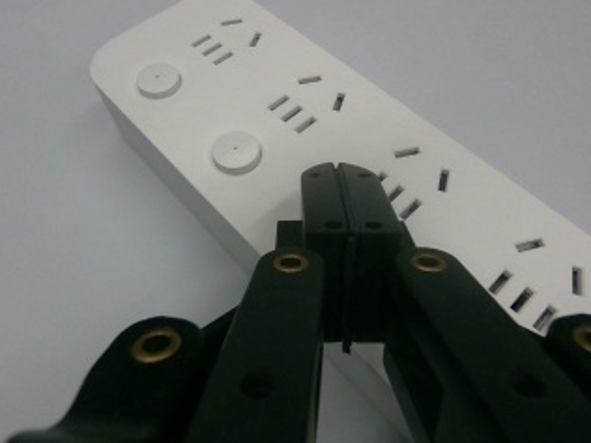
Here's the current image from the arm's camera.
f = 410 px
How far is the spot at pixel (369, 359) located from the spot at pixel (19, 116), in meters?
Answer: I'd say 0.179 m.
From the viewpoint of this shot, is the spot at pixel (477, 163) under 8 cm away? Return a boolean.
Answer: false
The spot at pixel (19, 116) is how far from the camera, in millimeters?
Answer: Around 177 mm.
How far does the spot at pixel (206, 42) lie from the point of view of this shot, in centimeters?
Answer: Around 14.7 cm.
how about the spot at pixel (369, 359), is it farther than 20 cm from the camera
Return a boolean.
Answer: false
